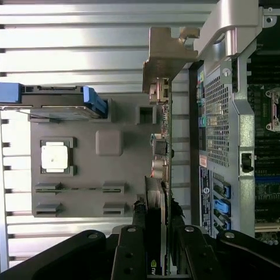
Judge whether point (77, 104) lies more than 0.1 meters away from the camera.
yes
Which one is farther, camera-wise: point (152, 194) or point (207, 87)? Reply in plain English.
The more distant is point (207, 87).
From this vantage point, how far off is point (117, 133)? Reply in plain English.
I'd estimate 0.252 meters.
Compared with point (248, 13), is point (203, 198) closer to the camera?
no
